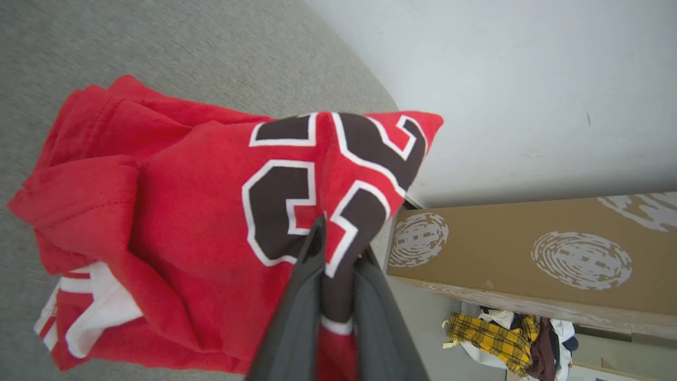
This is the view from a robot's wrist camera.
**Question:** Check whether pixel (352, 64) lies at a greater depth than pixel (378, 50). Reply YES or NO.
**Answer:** NO

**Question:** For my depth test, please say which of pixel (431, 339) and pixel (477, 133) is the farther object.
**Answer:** Pixel (431, 339)

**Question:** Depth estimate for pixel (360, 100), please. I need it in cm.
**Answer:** ~36.7 cm

